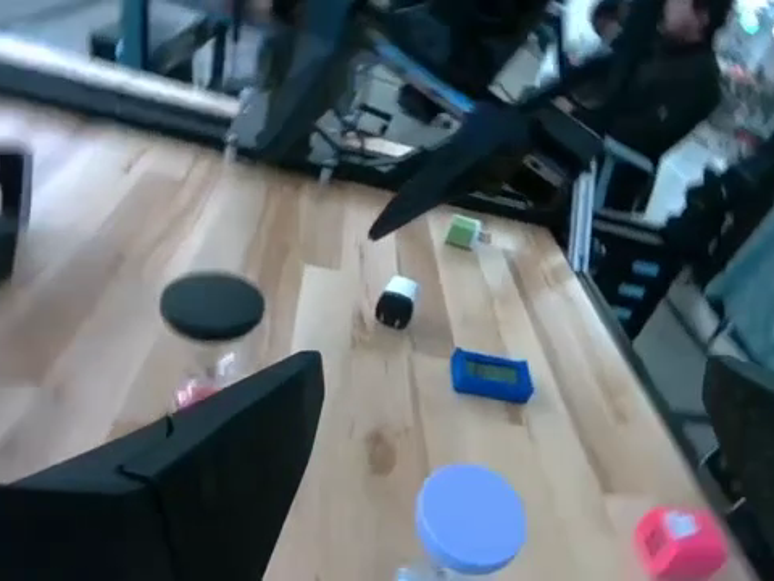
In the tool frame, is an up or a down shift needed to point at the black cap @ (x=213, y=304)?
down

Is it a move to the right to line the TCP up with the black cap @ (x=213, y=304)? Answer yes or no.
no

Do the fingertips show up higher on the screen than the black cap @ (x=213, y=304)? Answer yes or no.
no

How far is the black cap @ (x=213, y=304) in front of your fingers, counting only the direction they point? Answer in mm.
139 millimeters

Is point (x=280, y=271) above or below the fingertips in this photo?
above

